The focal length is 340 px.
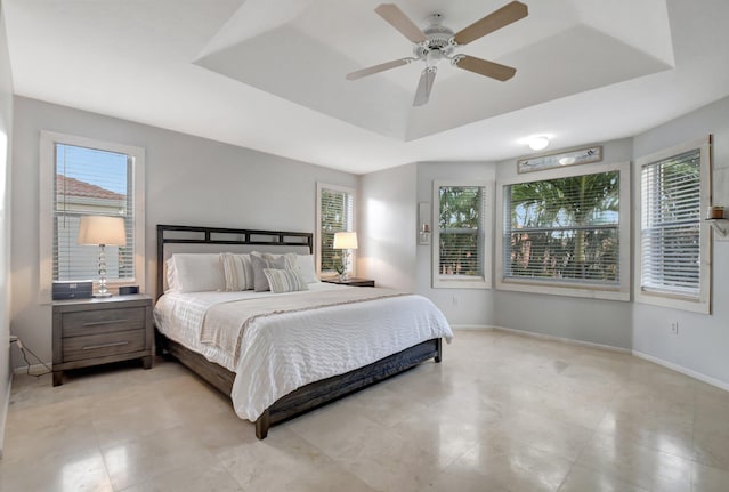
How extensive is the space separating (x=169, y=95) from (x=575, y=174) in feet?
15.0

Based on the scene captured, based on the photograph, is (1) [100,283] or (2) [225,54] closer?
(2) [225,54]

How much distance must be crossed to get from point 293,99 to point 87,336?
2.72m

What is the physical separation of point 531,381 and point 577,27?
291 centimetres

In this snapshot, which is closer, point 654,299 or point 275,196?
point 654,299

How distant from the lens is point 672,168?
11.6 feet

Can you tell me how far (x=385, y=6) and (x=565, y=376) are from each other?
11.0 ft

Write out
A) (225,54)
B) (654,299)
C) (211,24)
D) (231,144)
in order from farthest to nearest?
1. (231,144)
2. (654,299)
3. (225,54)
4. (211,24)

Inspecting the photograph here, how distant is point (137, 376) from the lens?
3119 millimetres

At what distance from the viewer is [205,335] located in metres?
2.67

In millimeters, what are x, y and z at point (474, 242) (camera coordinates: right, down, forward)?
(1647, -53, 5169)

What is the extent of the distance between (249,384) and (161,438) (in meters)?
0.63

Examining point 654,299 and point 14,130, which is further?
point 654,299

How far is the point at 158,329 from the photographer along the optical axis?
11.8 ft

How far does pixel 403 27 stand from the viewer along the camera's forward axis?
202cm

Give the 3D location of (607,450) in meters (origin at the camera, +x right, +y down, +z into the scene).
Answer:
(1.43, 1.20, 2.02)

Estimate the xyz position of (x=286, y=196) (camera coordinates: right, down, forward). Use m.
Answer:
(-1.11, -0.71, 4.94)

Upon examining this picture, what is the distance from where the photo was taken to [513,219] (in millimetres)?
4934

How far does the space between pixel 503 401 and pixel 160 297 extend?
348 cm

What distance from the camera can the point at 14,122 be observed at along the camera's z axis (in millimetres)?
3042

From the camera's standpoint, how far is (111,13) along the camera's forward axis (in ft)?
6.61

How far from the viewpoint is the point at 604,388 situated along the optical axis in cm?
293

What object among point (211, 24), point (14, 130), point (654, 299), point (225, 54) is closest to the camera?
point (211, 24)
